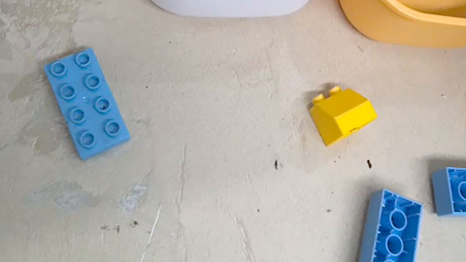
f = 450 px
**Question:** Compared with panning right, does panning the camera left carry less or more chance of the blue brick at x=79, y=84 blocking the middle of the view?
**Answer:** More

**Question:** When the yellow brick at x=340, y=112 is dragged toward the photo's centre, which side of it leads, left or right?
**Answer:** Left

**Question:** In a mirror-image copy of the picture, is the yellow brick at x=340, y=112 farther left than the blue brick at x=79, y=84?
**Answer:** Yes

